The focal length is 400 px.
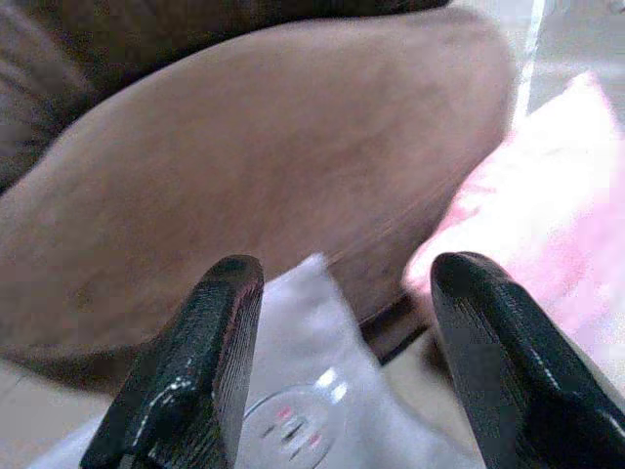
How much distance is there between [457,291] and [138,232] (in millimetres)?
306

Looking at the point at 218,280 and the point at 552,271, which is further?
the point at 552,271

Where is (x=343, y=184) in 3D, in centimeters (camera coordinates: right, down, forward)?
(2.4, -4.3, 33.6)

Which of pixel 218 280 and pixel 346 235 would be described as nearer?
pixel 218 280

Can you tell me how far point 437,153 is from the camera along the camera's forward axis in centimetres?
35.6

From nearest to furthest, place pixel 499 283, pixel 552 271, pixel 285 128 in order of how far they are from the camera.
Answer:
pixel 499 283 → pixel 552 271 → pixel 285 128

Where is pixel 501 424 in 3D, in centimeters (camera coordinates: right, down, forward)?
(3.3, 3.3, 6.9)

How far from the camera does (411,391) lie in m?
0.56

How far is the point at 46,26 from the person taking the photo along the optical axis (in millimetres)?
546

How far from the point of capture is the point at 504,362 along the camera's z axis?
0.07m

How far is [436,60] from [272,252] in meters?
0.27

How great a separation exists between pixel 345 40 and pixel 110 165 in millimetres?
296

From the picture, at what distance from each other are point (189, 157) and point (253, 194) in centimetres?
8.4

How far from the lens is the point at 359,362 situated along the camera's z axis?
0.30 m

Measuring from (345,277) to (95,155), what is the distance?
30.1 centimetres

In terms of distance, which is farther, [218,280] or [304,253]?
[304,253]

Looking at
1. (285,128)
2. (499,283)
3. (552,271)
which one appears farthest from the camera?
(285,128)

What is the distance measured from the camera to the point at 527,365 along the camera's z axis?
6.1 centimetres

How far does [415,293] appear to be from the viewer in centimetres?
29.4

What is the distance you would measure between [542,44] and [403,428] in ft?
3.64

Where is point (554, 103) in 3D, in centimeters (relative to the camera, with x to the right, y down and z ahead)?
(22.5, -12.4, 37.0)

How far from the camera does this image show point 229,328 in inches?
2.64

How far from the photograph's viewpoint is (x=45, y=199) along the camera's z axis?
403 millimetres
